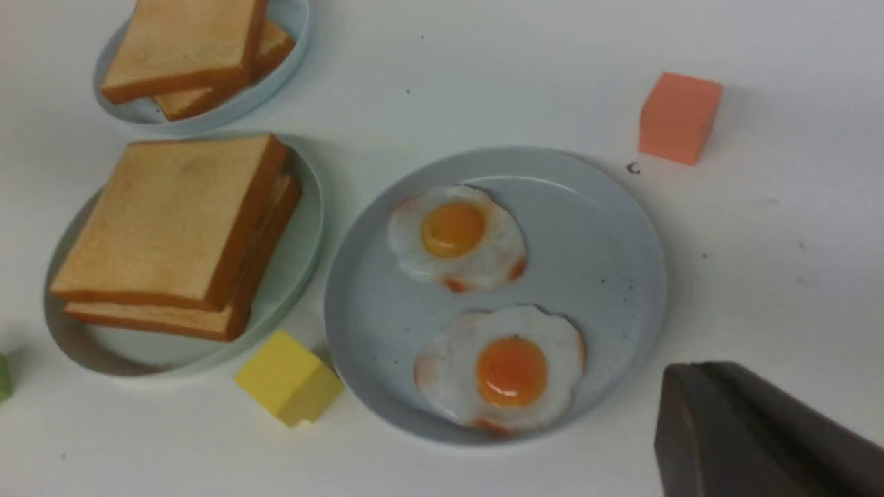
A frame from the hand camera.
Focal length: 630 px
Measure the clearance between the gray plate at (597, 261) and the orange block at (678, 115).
roughly 1.3 inches
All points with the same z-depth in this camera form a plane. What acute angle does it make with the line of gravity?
roughly 55 degrees
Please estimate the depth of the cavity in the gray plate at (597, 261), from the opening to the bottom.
roughly 0.6 inches
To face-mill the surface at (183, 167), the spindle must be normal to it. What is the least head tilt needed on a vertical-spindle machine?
roughly 6 degrees
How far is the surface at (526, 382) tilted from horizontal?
roughly 10 degrees
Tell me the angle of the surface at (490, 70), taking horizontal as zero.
roughly 0 degrees
